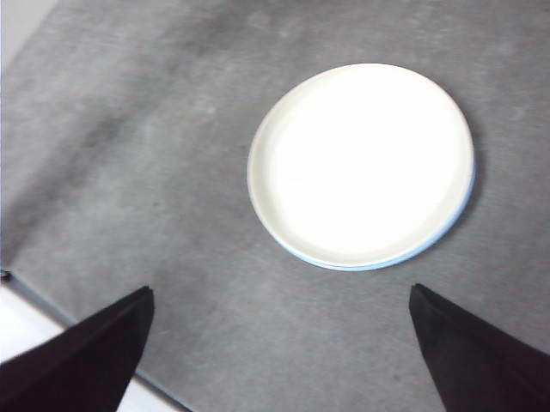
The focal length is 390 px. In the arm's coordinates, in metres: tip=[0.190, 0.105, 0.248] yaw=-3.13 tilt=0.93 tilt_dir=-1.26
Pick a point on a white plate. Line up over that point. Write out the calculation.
White plate: at (362, 156)
Where the gripper would land: (386, 370)
Gap right in the picture ≈ 0.002 m
Gap up in the picture ≈ 0.196 m
Picture right, in the arm's axes = (cos(yaw), sin(yaw)) = (cos(-3.13), sin(-3.13)) = (-1.000, -0.012)
Picture up, in the arm's axes = (-sin(yaw), cos(yaw)) = (0.012, -1.000)
Move = gap right × picture right + gap up × picture up = 0.002 × (-1.000, -0.012) + 0.196 × (0.012, -1.000) = (0.000, -0.196) m
Target = tip + move = (0.190, 0.105) + (0.000, -0.196) = (0.190, -0.091) m
Length of the move = √(0.000² + (-0.196)²) = 0.196 m
Lined up already (within 0.02 m)? 0.196 ≥ 0.02, so no
